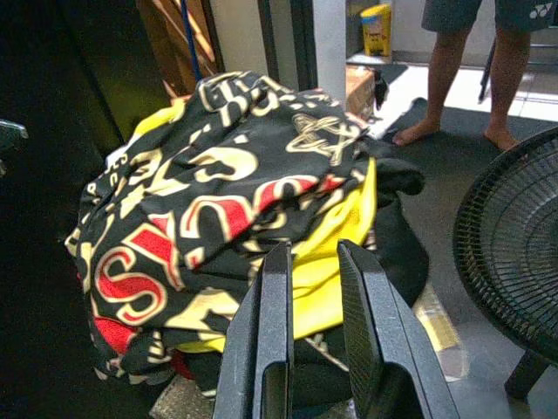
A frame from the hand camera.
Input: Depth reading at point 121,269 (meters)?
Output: 0.26 m
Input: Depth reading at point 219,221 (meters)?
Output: 0.25 m
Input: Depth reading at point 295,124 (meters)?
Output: 0.30 m
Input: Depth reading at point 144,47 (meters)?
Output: 0.45 m
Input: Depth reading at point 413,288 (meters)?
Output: 0.32 m
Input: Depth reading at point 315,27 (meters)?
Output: 1.06 m
